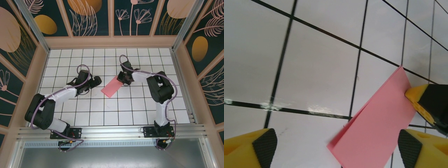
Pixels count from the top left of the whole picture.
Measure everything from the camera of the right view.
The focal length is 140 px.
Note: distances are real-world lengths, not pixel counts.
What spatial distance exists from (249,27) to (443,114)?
25.9 cm

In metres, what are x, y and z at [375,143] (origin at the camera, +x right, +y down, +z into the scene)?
(0.061, 0.089, 0.209)

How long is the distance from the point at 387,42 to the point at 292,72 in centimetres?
17.0

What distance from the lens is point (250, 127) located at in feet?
0.418

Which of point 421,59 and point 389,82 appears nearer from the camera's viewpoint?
point 389,82

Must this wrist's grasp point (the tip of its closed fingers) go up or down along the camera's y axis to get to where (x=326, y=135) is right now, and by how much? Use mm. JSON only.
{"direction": "down", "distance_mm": 27}

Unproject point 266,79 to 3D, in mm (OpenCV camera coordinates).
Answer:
(-68, -6, 136)

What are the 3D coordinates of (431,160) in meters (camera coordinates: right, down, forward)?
(0.044, 0.035, 0.063)

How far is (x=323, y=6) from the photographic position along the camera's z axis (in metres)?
0.172

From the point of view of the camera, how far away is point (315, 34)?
16.5cm

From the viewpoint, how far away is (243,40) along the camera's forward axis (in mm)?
127

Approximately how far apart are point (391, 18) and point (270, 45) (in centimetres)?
20.8

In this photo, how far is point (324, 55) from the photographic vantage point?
17.0cm

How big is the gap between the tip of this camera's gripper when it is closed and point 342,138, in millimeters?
92

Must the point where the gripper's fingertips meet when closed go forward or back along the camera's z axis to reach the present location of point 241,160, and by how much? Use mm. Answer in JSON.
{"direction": "back", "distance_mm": 32}

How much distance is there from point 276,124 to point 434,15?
0.404m

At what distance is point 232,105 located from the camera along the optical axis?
121 millimetres

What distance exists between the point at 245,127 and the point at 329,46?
12.5cm

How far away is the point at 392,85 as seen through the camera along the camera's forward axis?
0.235 m

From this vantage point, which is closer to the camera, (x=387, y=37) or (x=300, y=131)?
(x=300, y=131)

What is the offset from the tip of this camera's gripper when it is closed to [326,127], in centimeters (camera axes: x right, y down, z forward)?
(-1.3, 1.7, 7.3)

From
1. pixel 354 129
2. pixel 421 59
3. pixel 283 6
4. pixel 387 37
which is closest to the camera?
pixel 283 6

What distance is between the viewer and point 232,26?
0.123 meters

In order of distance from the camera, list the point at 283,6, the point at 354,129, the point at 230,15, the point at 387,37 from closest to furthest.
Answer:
1. the point at 230,15
2. the point at 283,6
3. the point at 354,129
4. the point at 387,37

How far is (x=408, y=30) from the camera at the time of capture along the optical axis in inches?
10.49

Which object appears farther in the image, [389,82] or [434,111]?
[389,82]

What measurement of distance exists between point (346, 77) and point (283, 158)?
0.387 feet
